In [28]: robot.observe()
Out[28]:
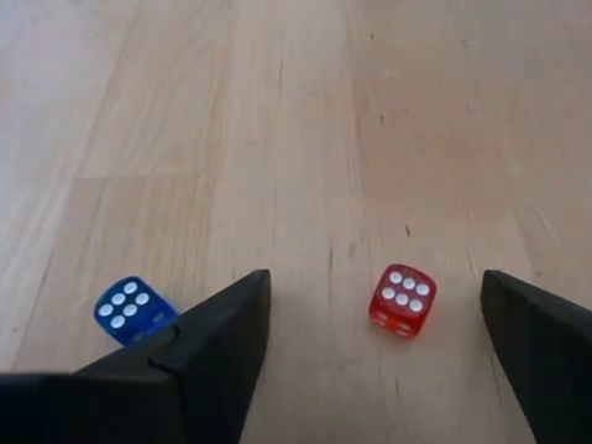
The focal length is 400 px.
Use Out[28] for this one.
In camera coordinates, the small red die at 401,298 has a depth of 9.4 cm.
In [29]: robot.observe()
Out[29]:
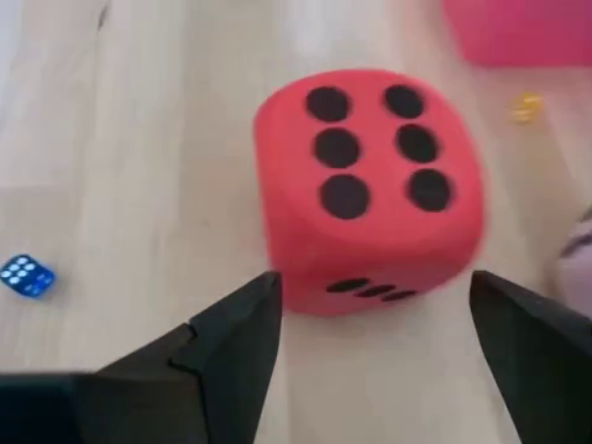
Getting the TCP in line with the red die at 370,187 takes 0.2 cm left and 1.8 cm up.
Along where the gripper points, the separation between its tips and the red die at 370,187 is 3.5 cm.
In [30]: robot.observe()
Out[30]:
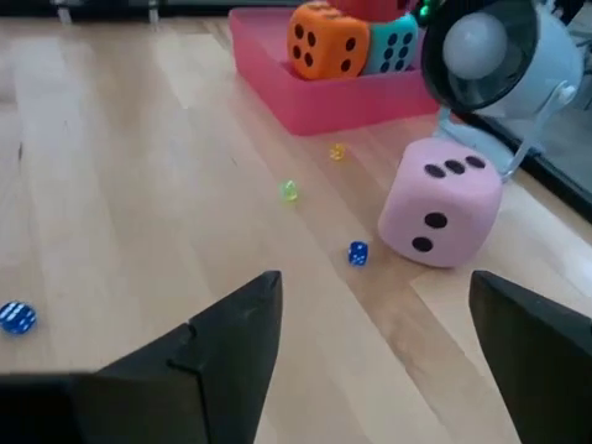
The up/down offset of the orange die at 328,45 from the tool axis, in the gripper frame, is 8.2 cm up.
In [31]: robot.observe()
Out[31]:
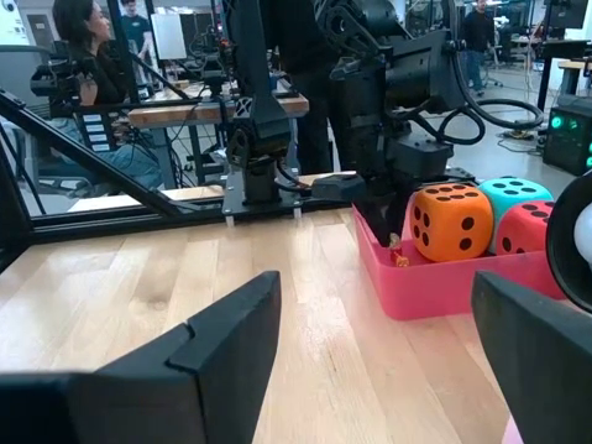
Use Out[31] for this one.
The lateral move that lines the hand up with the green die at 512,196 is 18.9 cm right.
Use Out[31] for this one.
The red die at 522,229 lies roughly 36.5 cm from the fingertips.
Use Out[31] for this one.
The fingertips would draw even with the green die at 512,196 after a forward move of 36.1 cm.
